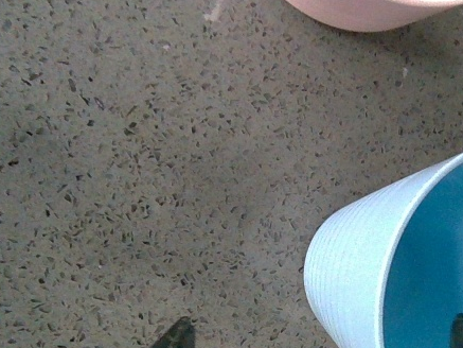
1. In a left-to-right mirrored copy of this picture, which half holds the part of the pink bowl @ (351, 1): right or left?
Left
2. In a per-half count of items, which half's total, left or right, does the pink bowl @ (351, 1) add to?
Right
